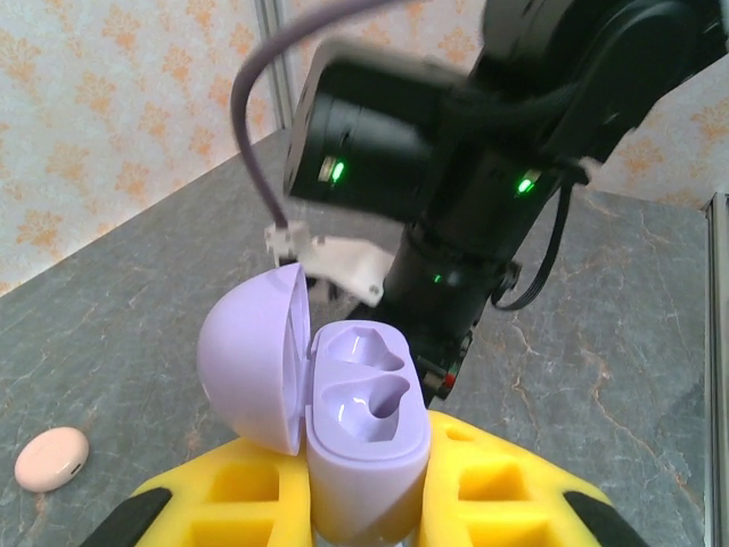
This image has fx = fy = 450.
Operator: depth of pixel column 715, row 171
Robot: 23.4in
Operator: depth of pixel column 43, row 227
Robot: 22.5in
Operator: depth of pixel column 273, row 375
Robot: 2.4in
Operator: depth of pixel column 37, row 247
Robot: 22.4in
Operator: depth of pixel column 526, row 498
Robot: 2.4in
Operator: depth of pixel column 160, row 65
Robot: 25.6in
